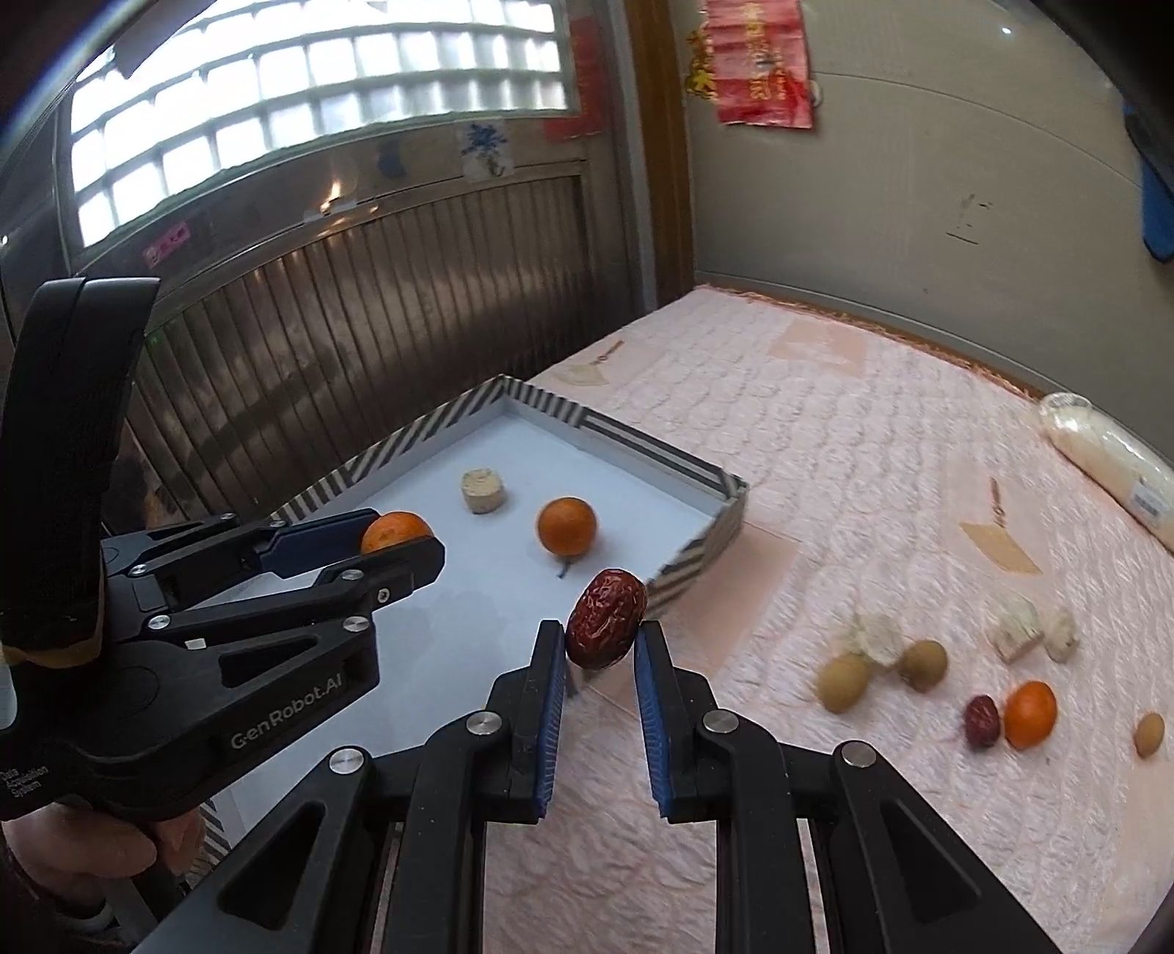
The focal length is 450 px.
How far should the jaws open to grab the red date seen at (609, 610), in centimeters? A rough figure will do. 2 centimeters.
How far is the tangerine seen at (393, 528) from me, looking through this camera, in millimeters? 164 millimeters.
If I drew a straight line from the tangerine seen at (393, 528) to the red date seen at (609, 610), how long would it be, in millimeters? 96 millimeters.
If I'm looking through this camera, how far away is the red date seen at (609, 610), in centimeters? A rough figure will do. 12 centimeters.
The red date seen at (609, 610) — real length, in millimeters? 29 millimeters.
